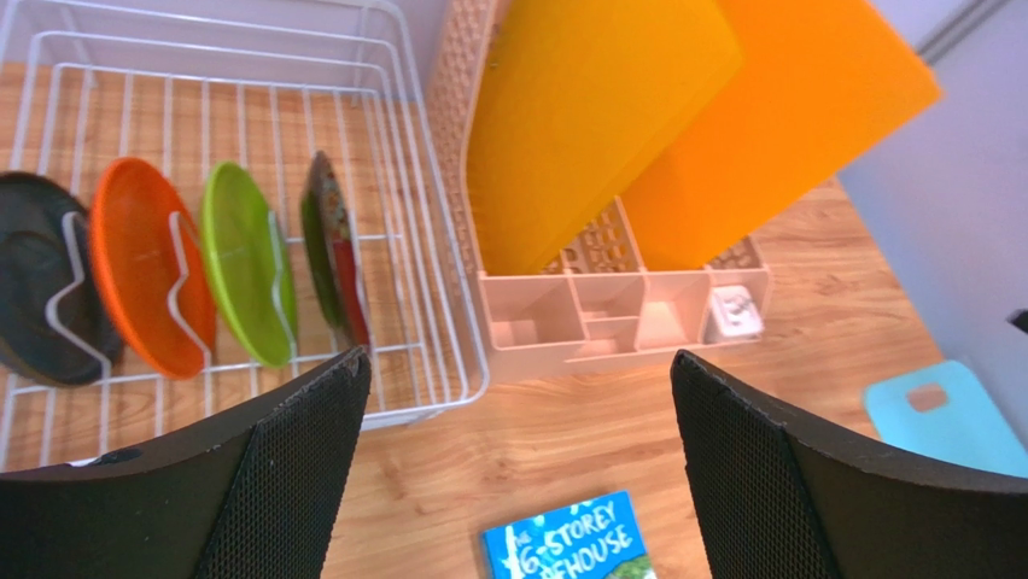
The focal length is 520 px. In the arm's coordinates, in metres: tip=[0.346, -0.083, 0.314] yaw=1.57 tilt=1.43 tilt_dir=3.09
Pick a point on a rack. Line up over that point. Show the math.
Rack: at (424, 259)
Spot straight below the gripper: (390, 514)
Error right in the image ≈ 0.000 m
Error up in the image ≈ 0.234 m
Image right, in the arm's axes = (cos(yaw), sin(yaw)) = (cos(1.57), sin(1.57)) = (0.001, 1.000)
Image up, in the arm's axes = (-sin(yaw), cos(yaw)) = (-1.000, 0.001)
Move = error right × image right + error up × image up = 0.000 × (0.001, 1.000) + 0.234 × (-1.000, 0.001) = (-0.234, 0.000) m
Goal = tip + move = (0.346, -0.083) + (-0.234, 0.000) = (0.112, -0.083) m
Length of the move = √((-0.234)² + 0.000²) = 0.234 m
Lined up to begin with (within 0.02 m)? 0.234 ≥ 0.02, so no
